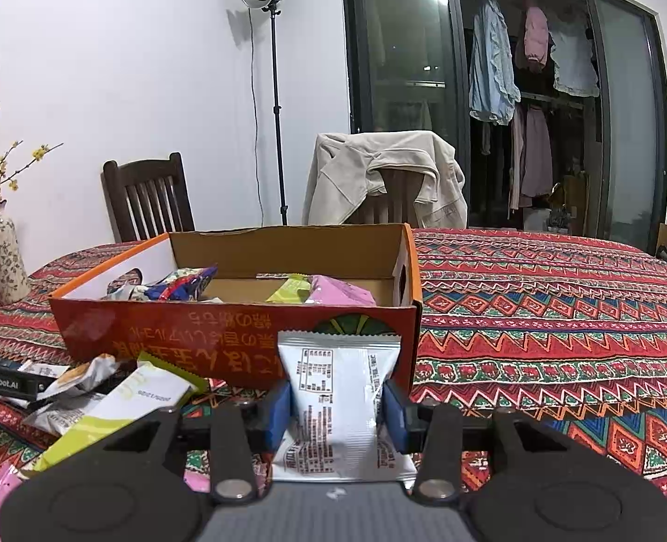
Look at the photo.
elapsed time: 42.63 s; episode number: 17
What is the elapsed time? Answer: The elapsed time is 42.63 s.
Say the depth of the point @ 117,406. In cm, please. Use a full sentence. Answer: Measured from the camera, the point @ 117,406 is 16.2cm away.
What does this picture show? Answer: A gripper is at a white packet on a table with a patterned red cloth, in front of an open cardboard box with more packets in and around it.
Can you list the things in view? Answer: Gripper, packets, cardboard box, patterned tablecloth, chairs, jacket, vase, stand, hanging clothes
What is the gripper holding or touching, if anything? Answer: A white packet with printed text
